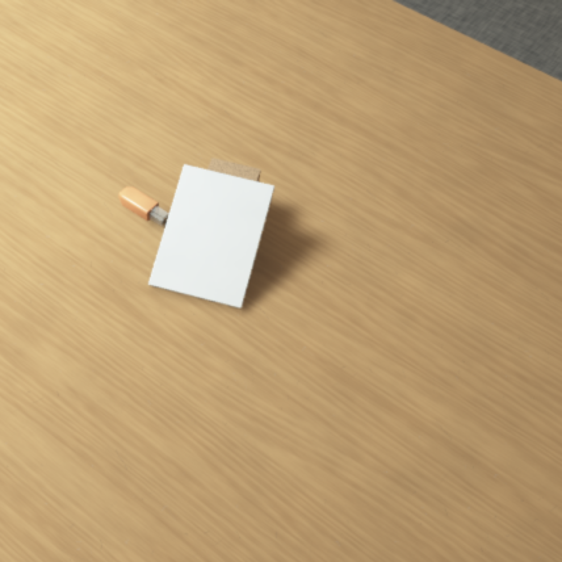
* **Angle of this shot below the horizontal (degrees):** 52
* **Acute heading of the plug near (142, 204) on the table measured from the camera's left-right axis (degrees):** 35
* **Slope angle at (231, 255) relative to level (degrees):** 24
